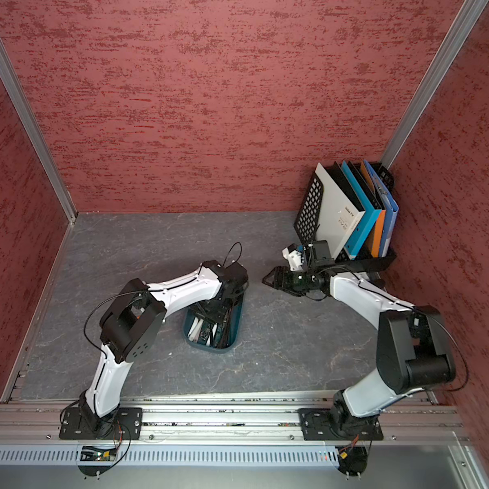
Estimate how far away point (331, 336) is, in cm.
91.4
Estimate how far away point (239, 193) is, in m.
1.18
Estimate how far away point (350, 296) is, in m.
0.61
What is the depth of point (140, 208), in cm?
125.9
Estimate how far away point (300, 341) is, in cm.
90.0
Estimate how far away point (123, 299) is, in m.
0.54
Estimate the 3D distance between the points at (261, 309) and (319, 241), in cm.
32.6
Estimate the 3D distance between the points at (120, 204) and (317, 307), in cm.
85.2
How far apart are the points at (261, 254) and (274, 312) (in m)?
0.23
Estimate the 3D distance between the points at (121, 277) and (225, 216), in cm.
49.1
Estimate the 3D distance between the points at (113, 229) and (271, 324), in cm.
69.7
